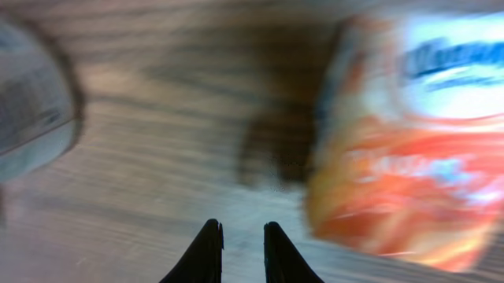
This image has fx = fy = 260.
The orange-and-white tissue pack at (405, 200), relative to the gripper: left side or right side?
Easy: right.
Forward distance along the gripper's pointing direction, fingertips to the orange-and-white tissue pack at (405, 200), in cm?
Still 1.0 centimeters.
